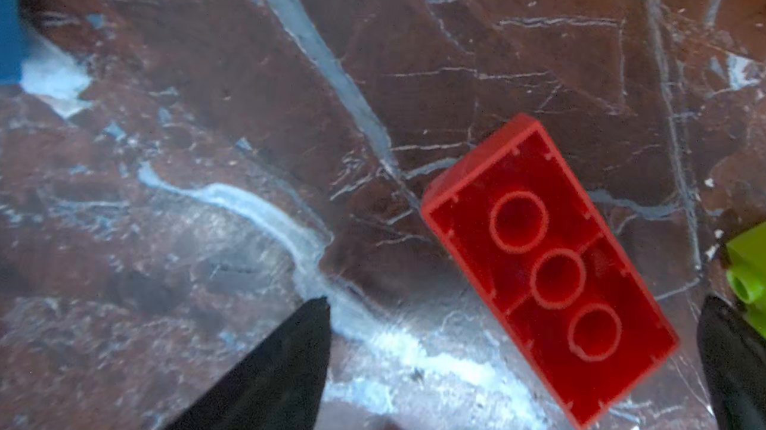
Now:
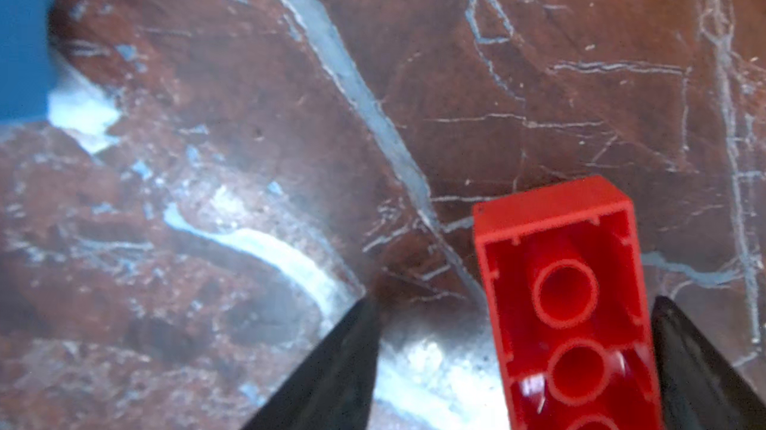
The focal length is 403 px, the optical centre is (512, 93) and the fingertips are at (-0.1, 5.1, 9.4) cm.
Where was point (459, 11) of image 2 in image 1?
out of view
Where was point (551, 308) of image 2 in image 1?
[506, 236]
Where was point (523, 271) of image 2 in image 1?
[478, 205]
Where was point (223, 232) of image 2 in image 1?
[196, 187]
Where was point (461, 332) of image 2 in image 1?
[425, 271]
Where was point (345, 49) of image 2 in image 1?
[305, 12]
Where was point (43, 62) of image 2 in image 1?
[14, 33]
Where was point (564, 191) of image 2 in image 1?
[505, 131]
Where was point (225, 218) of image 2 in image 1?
[197, 174]
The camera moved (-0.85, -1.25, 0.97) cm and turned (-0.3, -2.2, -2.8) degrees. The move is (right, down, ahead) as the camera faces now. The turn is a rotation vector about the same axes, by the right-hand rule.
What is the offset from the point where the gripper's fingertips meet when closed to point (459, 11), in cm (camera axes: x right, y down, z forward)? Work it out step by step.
Match in image 1: out of view, so can't triangulate
Depth ≈ 9.6 cm
Right of the camera ≈ -1.3 cm
Down from the camera ≈ -1.8 cm
From the fingertips = (right, down, depth) - fingertips = (-1.3, -1.8, 9.6) - (-0.1, 5.1, 9.4) = (-1.2, -6.9, 0.2) cm
Between the fingers? no
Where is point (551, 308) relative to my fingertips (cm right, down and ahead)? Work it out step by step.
Match in image 1: (506, 236)
Lens distortion: small
With the camera's turn undone = (506, 236) rotated by (0.3, 2.2, 2.8) degrees = (515, 234)
Parallax in y = 234 - 308 = -74 px
Pixels from centre = 234 - 93 = 141 px
Depth = (focal length · move down - pixels from centre · move ahead) / parallax = (403 · (-1.25) - 141 · 0.97) / (-74) = (-503.75 - 136.77) / (-74) = -640.52 / (-74) = 8.7 cm
Right of the camera ≈ 0.8 cm
Down from the camera ≈ 4.3 cm
From the fingertips = (right, down, depth) - fingertips = (0.8, 4.3, 8.7) - (-0.1, 5.1, 9.4) = (0.9, -0.8, -0.7) cm
Between the fingers? maybe
